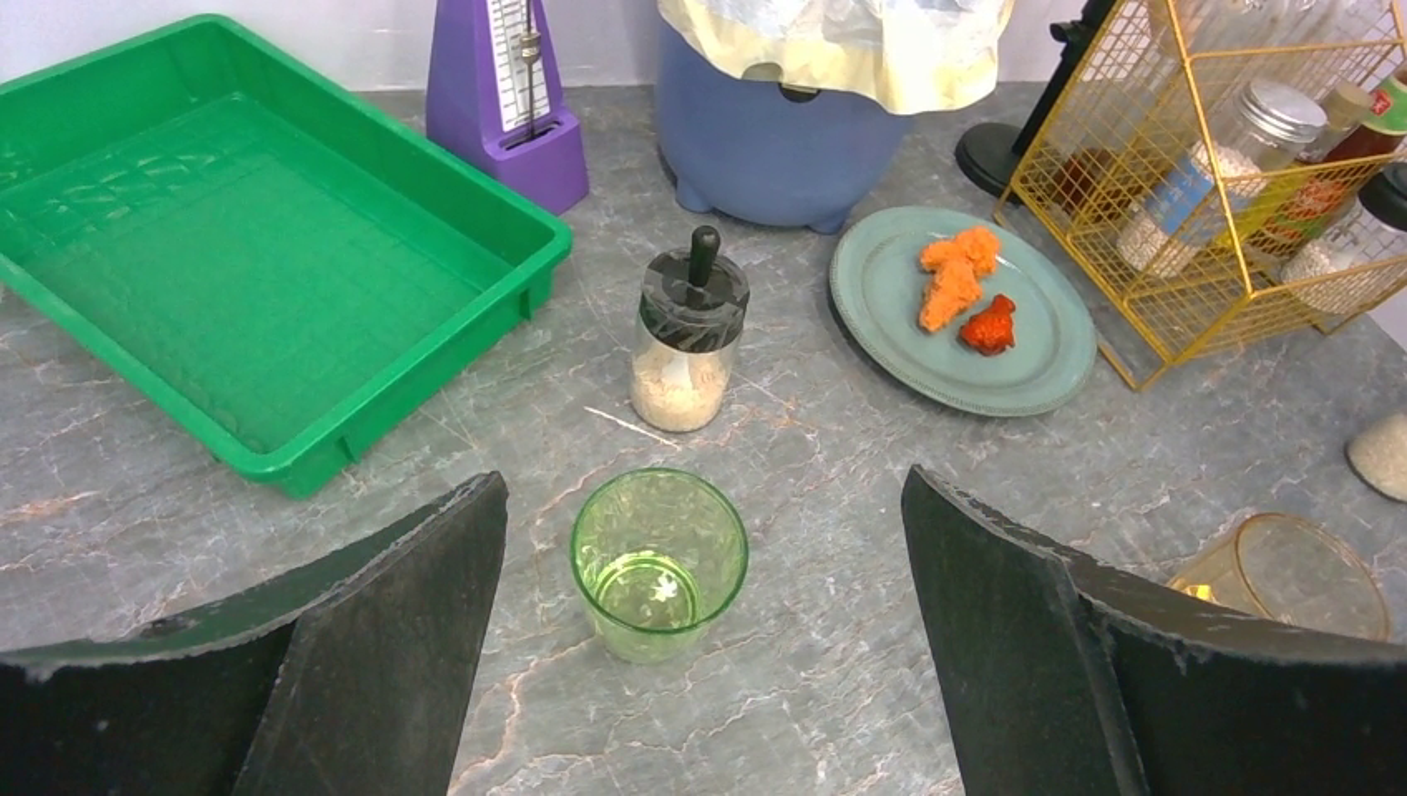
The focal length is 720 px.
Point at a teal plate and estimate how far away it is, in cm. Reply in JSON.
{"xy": [1017, 382], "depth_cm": 54.2}
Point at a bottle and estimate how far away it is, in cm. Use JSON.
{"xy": [1306, 214], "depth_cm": 59.4}
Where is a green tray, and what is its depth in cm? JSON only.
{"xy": [266, 249], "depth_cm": 50.4}
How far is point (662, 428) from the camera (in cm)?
47.3
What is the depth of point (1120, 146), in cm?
60.2
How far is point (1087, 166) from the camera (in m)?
0.604
